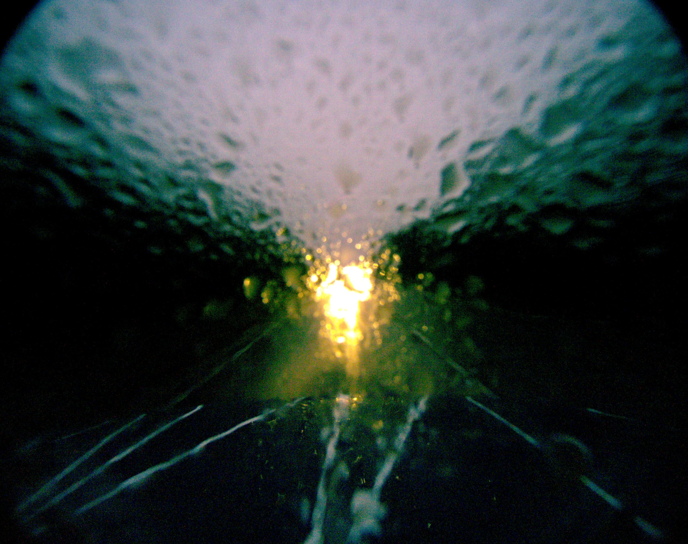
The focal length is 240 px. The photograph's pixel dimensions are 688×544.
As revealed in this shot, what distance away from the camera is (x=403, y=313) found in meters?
9.43

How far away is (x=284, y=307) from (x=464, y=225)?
1886 centimetres

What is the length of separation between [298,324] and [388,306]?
199 inches

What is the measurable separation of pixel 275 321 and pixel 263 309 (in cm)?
266

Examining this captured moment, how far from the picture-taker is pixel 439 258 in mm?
29242

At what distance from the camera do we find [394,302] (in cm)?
1273

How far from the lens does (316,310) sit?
423 inches

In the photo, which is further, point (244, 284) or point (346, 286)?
point (346, 286)

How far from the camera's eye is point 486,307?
396 inches

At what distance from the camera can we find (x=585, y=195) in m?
14.5

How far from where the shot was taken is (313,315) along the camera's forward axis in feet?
31.1

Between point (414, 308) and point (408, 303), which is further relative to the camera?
point (408, 303)

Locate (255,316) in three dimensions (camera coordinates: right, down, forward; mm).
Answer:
(-3488, 1619, 9342)

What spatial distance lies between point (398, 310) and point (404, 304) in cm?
176

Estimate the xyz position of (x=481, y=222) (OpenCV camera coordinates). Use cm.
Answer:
(1252, -475, 2217)

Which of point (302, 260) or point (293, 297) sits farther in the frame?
point (302, 260)

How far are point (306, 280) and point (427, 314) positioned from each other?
109ft

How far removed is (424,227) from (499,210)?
1637 cm

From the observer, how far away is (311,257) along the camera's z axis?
60751mm

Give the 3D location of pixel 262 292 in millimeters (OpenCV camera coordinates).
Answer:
(-8111, 1761, 23505)

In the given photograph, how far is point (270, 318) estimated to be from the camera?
927 cm

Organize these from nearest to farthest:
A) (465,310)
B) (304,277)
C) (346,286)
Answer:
(465,310) < (346,286) < (304,277)

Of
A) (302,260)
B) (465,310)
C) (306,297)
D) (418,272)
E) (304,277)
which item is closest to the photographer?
(465,310)
